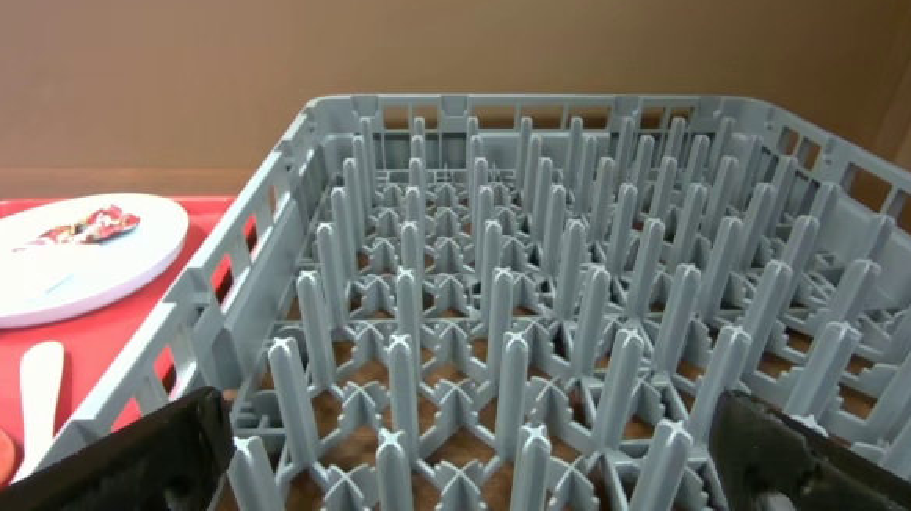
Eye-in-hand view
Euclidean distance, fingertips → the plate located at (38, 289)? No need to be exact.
44 cm.
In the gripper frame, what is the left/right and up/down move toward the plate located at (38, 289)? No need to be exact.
Left by 33 cm, down by 13 cm.
